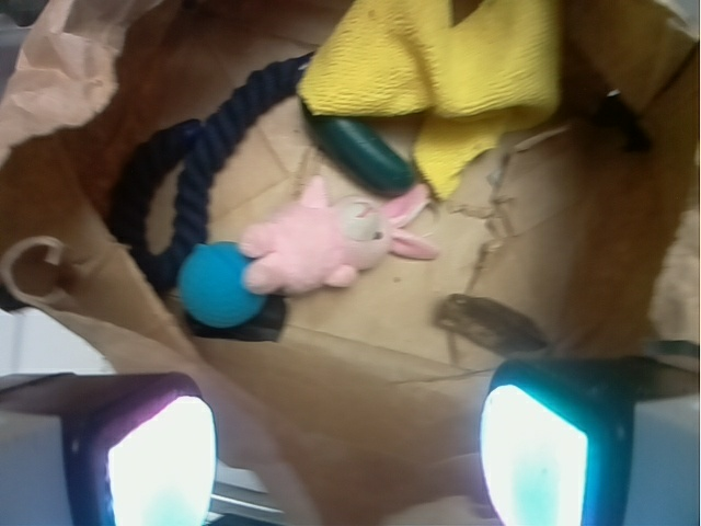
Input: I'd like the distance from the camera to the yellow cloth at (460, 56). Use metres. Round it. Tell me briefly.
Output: Looking through the camera, the yellow cloth at (460, 56) is about 0.15 metres away.
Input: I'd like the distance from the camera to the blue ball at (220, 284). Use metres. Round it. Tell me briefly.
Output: Looking through the camera, the blue ball at (220, 284) is about 0.17 metres away.
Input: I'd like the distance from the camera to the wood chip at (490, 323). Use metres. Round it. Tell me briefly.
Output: Looking through the camera, the wood chip at (490, 323) is about 0.19 metres away.
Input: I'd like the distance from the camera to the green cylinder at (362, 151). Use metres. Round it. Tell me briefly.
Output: Looking through the camera, the green cylinder at (362, 151) is about 0.18 metres away.
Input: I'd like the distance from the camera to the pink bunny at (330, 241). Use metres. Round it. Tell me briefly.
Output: Looking through the camera, the pink bunny at (330, 241) is about 0.17 metres away.
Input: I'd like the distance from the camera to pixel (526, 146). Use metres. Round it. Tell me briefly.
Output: Looking through the camera, pixel (526, 146) is about 0.19 metres away.
